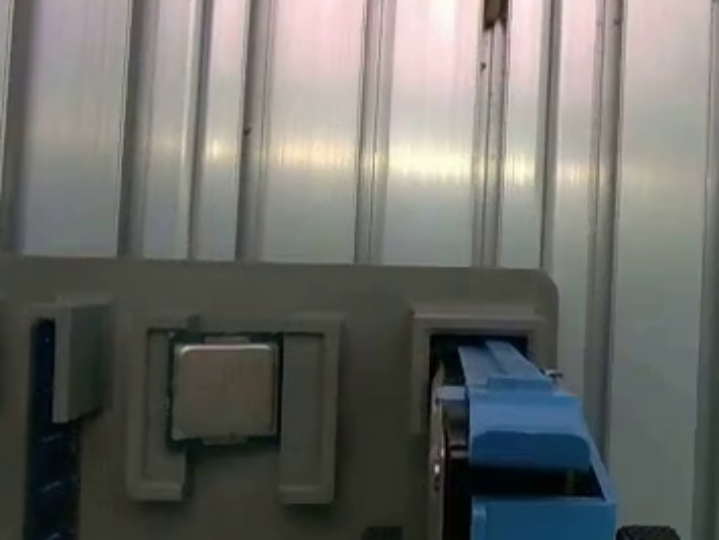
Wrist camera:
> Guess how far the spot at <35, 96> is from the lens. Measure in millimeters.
The depth at the spot at <35, 96> is 288 mm.
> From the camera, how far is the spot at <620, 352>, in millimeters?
Measured from the camera, the spot at <620, 352> is 267 mm away.
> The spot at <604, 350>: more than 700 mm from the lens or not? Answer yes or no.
No
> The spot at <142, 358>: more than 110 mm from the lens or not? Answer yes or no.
Yes
